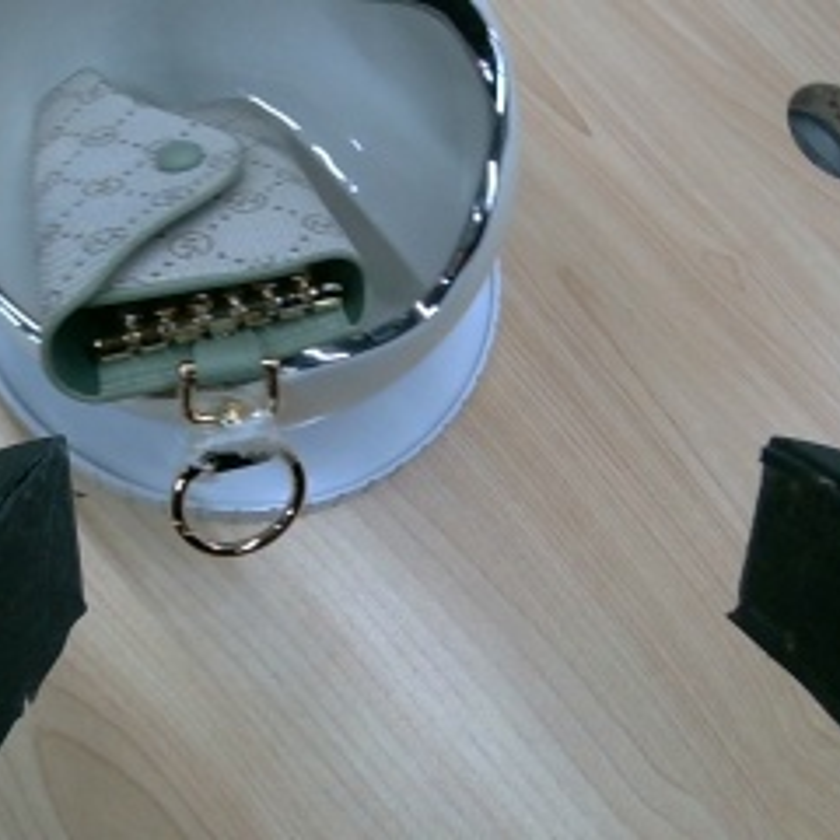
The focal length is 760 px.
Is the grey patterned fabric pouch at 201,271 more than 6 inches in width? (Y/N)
N
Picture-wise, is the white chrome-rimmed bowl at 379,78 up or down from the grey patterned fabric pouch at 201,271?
up
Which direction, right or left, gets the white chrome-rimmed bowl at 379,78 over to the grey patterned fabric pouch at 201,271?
left
